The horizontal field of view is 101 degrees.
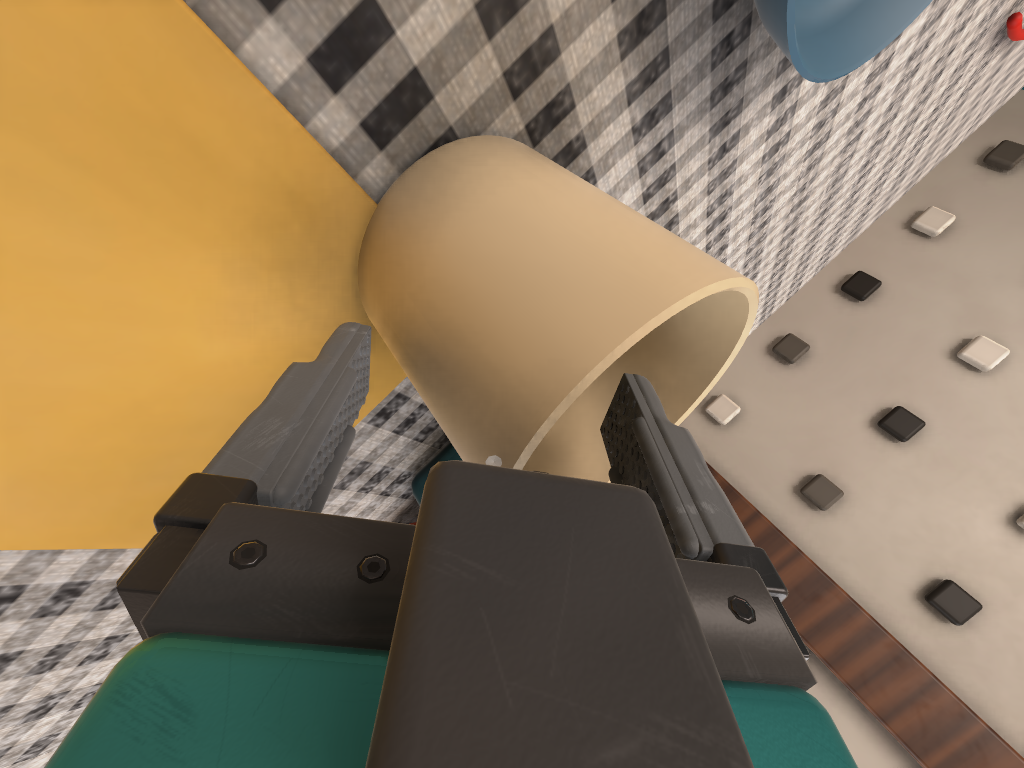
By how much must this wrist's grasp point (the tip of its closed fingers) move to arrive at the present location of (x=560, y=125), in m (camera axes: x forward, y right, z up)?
(0.022, 0.027, 0.109)

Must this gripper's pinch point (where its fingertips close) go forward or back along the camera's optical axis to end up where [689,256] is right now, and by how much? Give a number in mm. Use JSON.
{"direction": "back", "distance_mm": 45}

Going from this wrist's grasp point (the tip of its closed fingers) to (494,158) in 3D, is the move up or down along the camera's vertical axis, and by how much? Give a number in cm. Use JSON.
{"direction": "up", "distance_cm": 7.6}

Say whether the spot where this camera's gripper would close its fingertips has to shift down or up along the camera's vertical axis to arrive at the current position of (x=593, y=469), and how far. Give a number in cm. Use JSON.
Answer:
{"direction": "down", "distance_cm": 3.9}

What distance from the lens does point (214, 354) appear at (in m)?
0.154

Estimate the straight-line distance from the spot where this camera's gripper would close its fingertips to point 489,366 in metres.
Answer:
0.046

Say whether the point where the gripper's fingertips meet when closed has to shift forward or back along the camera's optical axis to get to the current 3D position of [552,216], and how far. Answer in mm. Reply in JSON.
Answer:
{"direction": "back", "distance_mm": 36}

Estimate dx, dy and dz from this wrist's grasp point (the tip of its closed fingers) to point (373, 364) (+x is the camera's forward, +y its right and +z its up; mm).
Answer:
(46, -61, 8)

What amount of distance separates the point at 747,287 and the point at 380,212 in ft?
0.400

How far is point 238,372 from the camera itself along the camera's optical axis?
0.165 m

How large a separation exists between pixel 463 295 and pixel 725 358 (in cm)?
10.6

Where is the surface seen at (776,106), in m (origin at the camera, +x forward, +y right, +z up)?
(0.264, 0.165, 0.173)

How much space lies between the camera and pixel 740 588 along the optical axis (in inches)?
2.95

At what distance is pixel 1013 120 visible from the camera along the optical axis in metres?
0.951

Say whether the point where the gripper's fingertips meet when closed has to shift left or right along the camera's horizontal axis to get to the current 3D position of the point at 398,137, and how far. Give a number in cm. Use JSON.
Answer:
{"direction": "left", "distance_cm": 3.3}

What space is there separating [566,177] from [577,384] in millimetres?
82

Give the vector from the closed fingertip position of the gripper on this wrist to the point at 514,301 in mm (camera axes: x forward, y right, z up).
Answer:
(-46, 7, 21)

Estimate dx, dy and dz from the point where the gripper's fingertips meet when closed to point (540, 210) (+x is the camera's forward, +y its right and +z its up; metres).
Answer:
(-0.034, 0.015, 0.050)

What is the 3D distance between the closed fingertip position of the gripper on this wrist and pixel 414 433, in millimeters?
131

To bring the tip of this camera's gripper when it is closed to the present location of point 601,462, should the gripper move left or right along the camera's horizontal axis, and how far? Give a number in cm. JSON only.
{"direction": "right", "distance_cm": 4.6}
